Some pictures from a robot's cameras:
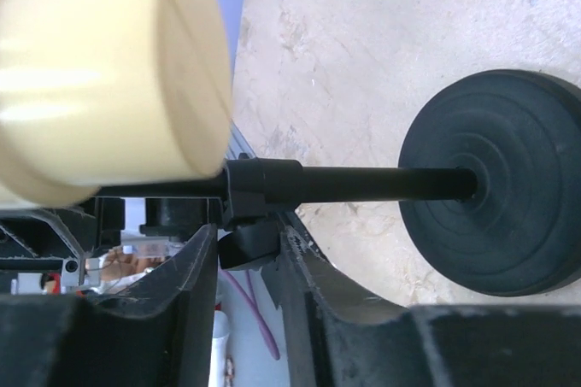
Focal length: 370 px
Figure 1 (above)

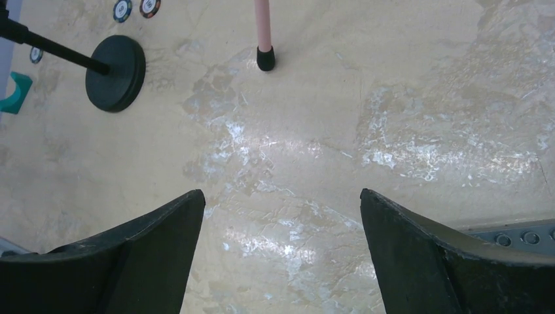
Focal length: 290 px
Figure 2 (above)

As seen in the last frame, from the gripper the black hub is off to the left.
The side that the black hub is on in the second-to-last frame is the right.
